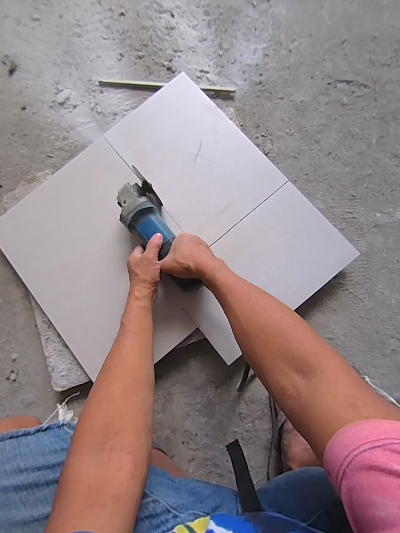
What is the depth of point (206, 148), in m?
0.56
